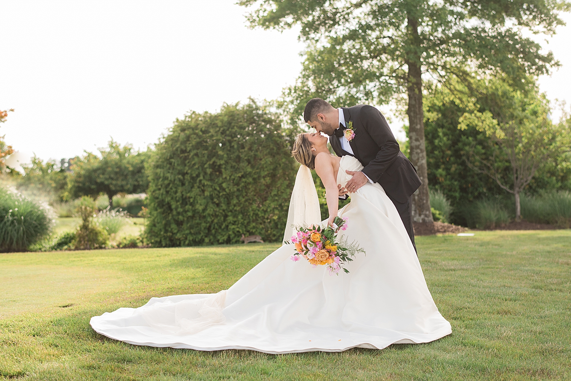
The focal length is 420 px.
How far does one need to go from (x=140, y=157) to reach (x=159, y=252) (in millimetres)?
28054

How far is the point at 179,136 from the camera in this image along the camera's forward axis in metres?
10.3

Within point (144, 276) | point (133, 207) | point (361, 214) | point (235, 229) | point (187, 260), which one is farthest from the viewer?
point (133, 207)

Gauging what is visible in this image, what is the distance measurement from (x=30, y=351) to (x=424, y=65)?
10508 mm

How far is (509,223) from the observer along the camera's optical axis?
13.4m

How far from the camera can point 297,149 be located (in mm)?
4059

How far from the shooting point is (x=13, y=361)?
279 cm

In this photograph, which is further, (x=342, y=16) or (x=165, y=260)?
(x=342, y=16)

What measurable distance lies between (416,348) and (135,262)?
5690 mm

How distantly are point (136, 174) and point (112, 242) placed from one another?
23.4 m

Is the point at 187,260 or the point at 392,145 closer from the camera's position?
the point at 392,145

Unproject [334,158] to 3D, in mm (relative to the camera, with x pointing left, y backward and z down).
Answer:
(-465, -4008, -308)

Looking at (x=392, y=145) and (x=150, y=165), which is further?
(x=150, y=165)

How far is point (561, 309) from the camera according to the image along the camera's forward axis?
4.02 metres

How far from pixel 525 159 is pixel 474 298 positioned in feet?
35.3

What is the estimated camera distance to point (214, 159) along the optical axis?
10.1 metres

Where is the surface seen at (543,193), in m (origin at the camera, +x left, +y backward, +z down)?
(-8.72, -14.23, 0.12)

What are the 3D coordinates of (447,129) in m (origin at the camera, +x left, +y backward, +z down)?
(-5.97, -15.51, -2.23)

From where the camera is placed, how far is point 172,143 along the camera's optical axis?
10328mm

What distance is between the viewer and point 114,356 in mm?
2885

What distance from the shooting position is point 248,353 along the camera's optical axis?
3.00 meters

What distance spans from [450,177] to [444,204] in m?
2.30

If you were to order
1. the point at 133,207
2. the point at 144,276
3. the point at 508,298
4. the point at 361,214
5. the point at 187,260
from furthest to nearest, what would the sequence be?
the point at 133,207
the point at 187,260
the point at 144,276
the point at 508,298
the point at 361,214
